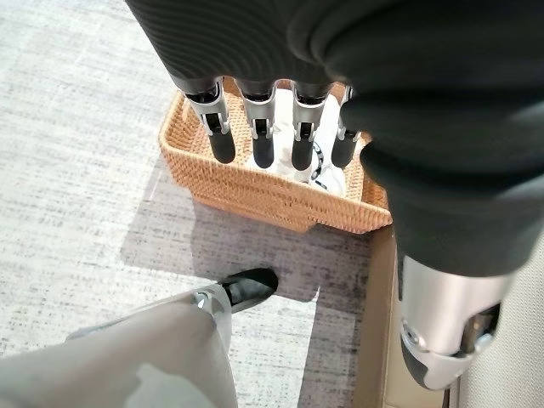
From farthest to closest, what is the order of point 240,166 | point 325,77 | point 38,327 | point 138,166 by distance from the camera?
point 138,166 > point 38,327 > point 240,166 > point 325,77

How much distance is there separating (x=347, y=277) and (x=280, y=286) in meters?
0.149

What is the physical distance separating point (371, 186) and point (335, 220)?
0.102 metres

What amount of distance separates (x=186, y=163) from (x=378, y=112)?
1.124 feet

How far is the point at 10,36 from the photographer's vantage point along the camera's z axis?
58.7 centimetres

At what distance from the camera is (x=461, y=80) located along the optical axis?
0.043m

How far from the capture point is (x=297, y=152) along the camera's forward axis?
0.567 ft

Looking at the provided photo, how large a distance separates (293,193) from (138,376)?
1.032ft

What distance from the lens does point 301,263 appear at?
0.563 metres

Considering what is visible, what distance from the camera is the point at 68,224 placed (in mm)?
495

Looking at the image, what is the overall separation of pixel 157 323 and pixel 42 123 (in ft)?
2.030

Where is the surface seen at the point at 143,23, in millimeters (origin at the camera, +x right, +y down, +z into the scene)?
(-37, -54, 74)

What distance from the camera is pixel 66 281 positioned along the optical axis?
0.468 meters

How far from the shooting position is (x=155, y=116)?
1.959 feet

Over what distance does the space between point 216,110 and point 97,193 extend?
1.644ft

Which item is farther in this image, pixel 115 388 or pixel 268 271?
pixel 268 271

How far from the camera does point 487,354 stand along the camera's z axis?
0.967ft

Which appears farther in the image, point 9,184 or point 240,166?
point 9,184

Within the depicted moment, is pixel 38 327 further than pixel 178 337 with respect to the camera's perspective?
Yes

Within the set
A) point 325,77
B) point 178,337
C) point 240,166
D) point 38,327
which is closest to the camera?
point 325,77

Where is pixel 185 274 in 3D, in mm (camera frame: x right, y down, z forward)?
(-176, 109, 511)

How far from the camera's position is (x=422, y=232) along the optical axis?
59 mm

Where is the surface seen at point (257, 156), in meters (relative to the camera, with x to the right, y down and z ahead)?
(-0.014, -0.045, 0.191)
